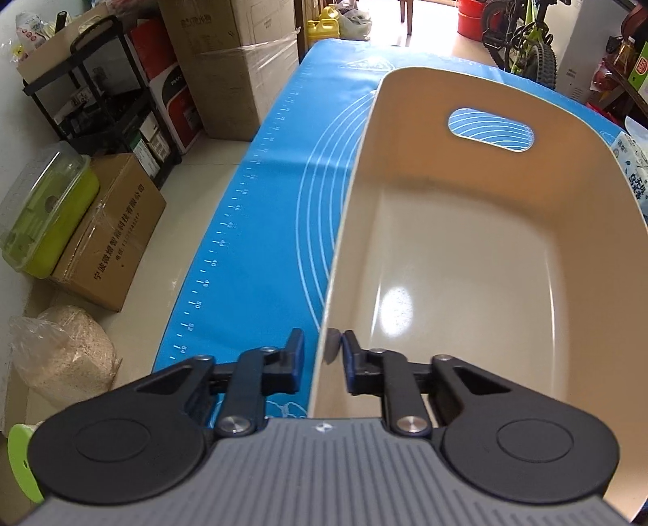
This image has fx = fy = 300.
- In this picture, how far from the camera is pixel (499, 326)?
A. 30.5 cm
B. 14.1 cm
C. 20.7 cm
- C.
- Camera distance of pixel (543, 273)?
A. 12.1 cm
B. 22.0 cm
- B.
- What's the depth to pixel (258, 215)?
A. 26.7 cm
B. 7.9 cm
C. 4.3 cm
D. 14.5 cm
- A.
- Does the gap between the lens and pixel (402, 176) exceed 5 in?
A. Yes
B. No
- A.
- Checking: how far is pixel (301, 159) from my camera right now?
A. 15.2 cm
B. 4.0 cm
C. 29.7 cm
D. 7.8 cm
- C.
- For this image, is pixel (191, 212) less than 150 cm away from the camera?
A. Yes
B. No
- A.
